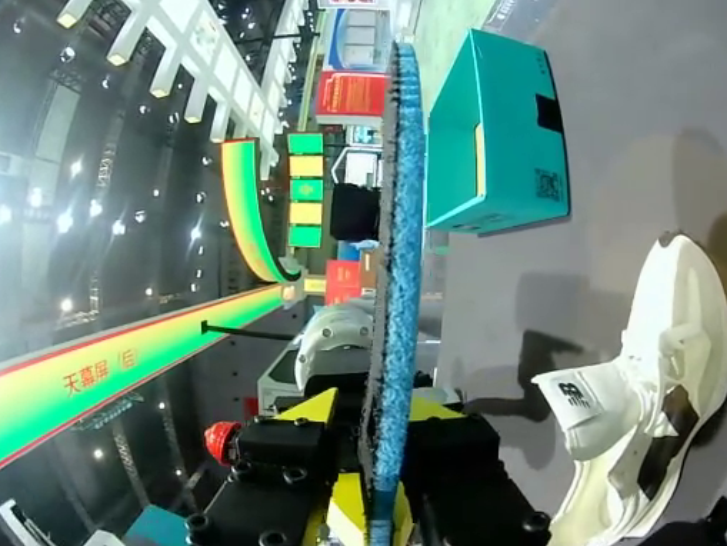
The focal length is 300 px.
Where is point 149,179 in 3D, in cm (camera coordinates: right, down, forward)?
(-431.8, -191.1, 478.7)

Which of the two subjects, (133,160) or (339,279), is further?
(339,279)

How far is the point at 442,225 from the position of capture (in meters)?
0.616

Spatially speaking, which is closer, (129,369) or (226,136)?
(129,369)

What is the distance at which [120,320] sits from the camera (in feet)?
14.463

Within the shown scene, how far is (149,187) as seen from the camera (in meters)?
4.841

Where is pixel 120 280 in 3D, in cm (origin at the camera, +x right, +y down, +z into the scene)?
(-461.6, 11.6, 440.0)

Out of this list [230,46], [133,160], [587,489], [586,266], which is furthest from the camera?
[230,46]

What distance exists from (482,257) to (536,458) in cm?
46.4

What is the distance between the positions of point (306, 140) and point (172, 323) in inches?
219.18

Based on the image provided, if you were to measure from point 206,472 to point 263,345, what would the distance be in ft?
14.273

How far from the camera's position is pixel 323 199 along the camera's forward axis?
25.125 ft

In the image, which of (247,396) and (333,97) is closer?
(333,97)

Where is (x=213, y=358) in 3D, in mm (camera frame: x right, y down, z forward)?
(-4137, 2313, 7391)

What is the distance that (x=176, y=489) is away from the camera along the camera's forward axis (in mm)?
5227

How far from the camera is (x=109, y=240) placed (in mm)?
4037

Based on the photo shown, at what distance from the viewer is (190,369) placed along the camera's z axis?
22.001ft

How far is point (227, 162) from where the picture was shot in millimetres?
6769

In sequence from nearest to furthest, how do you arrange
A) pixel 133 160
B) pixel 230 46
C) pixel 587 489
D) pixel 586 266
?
1. pixel 587 489
2. pixel 586 266
3. pixel 133 160
4. pixel 230 46

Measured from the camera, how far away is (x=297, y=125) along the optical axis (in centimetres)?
766.9

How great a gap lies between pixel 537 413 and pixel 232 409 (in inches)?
335.82

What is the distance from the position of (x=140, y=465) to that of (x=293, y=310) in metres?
5.977

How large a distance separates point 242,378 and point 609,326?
27.802 ft
